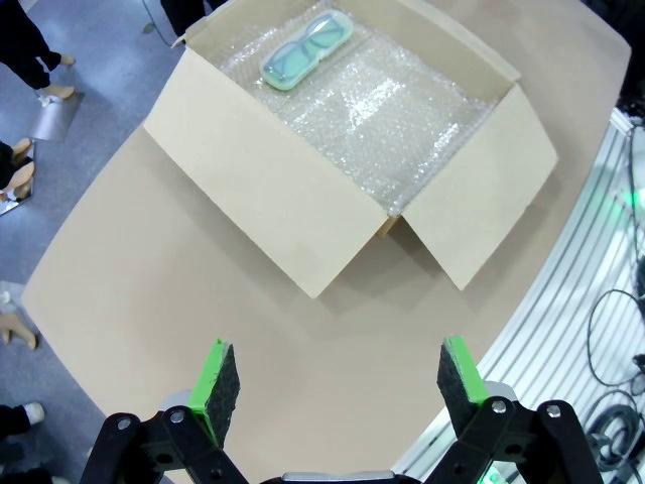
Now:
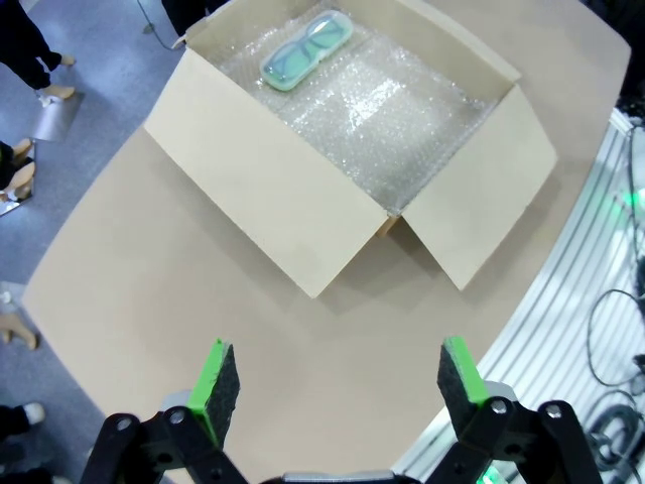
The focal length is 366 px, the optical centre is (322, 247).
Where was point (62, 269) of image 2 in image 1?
[62, 269]
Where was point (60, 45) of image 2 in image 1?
[60, 45]
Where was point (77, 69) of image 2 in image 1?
[76, 68]
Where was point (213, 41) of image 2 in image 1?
[212, 41]
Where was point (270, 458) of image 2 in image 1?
[270, 458]
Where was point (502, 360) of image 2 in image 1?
[502, 360]
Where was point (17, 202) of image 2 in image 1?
[16, 201]
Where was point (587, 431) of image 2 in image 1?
[587, 431]
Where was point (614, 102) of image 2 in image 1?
[614, 102]
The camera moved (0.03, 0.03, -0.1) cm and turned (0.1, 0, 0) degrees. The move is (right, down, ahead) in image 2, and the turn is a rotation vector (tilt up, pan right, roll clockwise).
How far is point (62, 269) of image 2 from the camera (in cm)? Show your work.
In image 1: (62, 269)
Lens distortion: too large to triangulate
Estimated depth: about 46.8 cm
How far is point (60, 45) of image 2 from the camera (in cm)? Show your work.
In image 1: (60, 45)
Lens distortion: too large to triangulate
Estimated depth: about 167.3 cm
